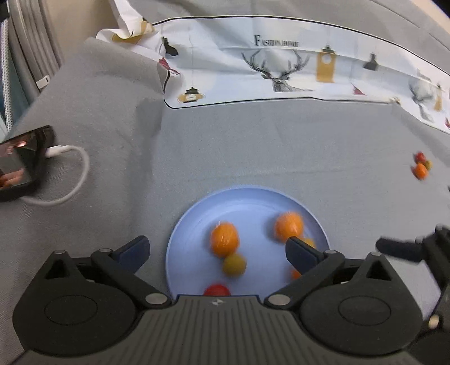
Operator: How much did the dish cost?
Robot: I can't tell from the photo.
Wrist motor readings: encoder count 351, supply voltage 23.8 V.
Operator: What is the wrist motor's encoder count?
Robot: 351
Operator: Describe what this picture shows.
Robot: A black gripper is over a pale blue dish holding small orange, yellow and red round items, on a grey cloth with a deer-patterned fabric behind it.
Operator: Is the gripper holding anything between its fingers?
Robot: No, nothing is clearly held.
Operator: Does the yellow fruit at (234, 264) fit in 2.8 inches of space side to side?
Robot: Yes
